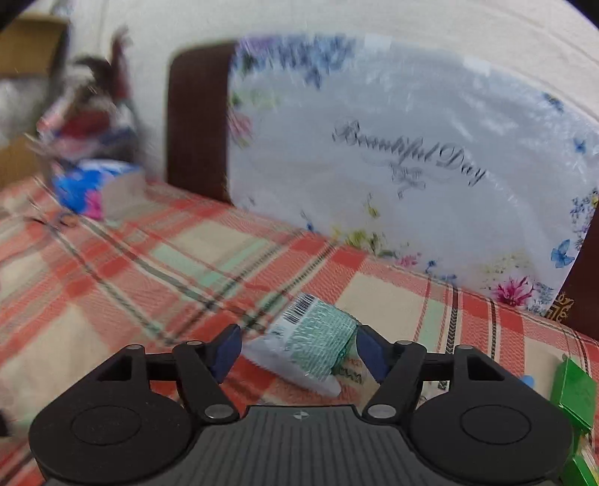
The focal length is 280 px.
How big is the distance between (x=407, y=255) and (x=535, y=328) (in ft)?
0.59

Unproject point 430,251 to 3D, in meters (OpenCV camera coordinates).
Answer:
(0.142, -0.012, 0.290)

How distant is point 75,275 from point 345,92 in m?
0.34

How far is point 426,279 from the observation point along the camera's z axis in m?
0.28

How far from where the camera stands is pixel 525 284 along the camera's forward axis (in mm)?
246

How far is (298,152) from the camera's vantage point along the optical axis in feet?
1.00

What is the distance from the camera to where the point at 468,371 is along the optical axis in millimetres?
75

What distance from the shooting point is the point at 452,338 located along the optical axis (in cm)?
20.7

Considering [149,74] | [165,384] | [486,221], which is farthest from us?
[149,74]

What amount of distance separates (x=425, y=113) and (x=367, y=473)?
283 millimetres

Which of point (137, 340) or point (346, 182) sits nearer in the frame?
point (137, 340)

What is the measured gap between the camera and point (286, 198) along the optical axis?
347mm

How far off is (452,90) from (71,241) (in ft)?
1.52

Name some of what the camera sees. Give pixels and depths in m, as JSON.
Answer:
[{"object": "barcode", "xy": [299, 308], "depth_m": 0.185}, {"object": "plaid tablecloth", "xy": [112, 299], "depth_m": 0.204}]

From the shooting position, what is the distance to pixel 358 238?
32.8 centimetres

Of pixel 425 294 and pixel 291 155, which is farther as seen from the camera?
pixel 291 155

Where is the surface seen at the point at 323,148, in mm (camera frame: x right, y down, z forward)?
(22, -126, 291)

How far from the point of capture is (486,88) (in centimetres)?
18.3
